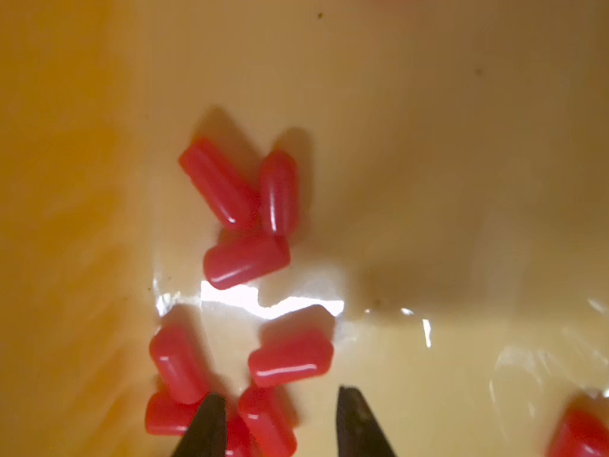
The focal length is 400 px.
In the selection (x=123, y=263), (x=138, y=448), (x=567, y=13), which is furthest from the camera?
(x=138, y=448)

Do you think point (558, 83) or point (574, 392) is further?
point (574, 392)

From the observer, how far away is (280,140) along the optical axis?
0.100m

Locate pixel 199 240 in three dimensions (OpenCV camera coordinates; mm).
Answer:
(-30, 3, 111)

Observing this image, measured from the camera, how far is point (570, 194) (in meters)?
0.101

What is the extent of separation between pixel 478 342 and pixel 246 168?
77mm

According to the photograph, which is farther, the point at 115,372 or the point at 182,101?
the point at 115,372

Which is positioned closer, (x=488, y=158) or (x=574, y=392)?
(x=488, y=158)

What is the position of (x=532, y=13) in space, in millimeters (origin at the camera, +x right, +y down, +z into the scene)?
(49, -44, 86)

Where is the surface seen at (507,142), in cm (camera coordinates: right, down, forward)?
(4.7, -2.0, 9.7)

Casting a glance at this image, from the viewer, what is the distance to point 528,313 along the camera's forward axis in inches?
4.44

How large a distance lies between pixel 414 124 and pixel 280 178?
0.035m

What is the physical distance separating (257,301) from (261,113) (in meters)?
0.051

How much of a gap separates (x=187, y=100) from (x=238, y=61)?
0.016 metres

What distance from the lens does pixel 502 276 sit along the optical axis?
0.109 metres

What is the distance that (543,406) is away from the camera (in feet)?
0.406

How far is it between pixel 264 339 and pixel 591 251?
0.089 meters

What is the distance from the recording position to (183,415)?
13.0 centimetres

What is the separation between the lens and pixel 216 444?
87mm

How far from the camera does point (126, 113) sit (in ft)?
0.314

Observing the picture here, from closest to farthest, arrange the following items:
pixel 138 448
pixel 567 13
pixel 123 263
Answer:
pixel 567 13, pixel 123 263, pixel 138 448

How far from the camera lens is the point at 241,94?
0.095 meters
